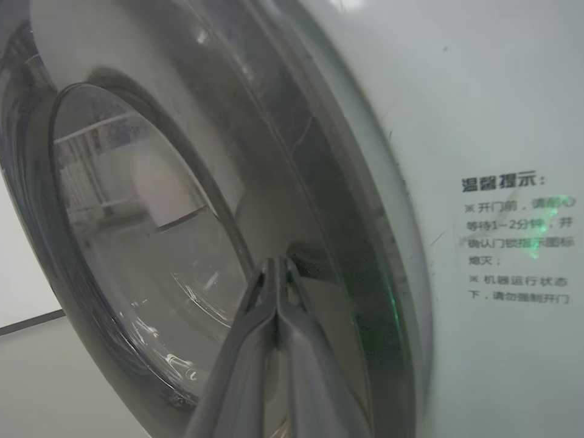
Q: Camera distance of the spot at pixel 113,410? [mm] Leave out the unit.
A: 706
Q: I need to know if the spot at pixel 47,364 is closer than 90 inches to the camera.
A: Yes
